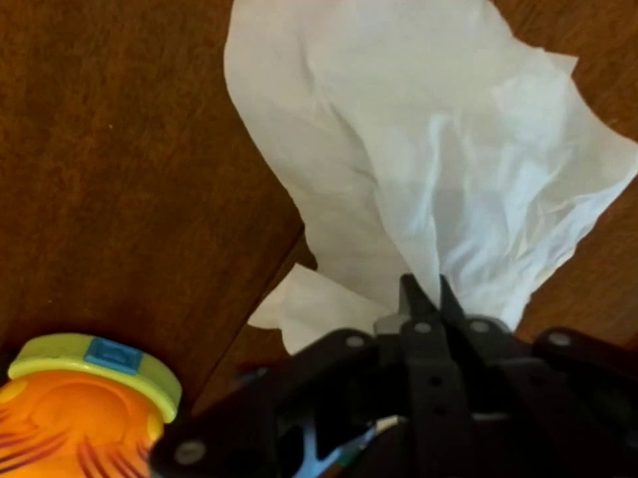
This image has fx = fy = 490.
### Estimate the distance between the camera and the point at (261, 445). No need to be exact. Spell it out.
Nine centimetres.

### Estimate the distance between the camera and the point at (428, 62). No need to be exact. Spell it out.
Fifteen centimetres.

### Estimate the distance between the camera and the point at (70, 255). No need to be exact. Spell it out.
Twenty-two centimetres.

